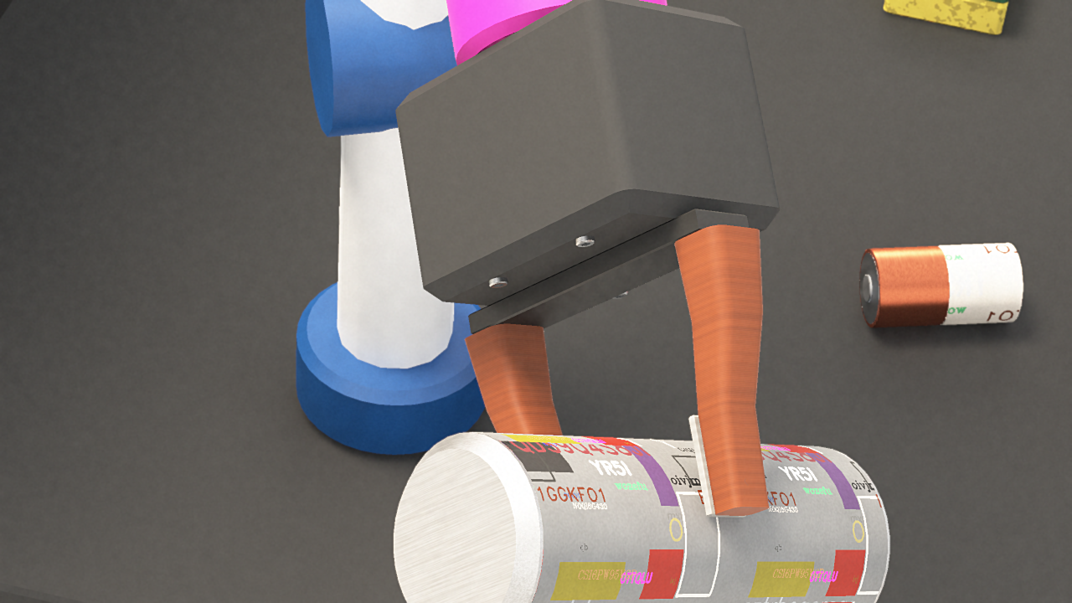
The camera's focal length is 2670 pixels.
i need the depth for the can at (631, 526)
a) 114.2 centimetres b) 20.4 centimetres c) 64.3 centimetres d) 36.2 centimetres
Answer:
c)
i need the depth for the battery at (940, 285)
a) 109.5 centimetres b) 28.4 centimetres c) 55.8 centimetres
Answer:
a)
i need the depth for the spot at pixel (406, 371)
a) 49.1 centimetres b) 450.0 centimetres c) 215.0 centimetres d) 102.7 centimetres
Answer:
d)
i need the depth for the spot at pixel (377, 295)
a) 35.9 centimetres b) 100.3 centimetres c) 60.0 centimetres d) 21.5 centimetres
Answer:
b)
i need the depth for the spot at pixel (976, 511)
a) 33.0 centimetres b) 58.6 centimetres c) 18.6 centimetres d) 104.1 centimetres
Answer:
d)
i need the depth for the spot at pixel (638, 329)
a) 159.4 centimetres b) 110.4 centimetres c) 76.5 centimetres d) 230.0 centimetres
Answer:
b)
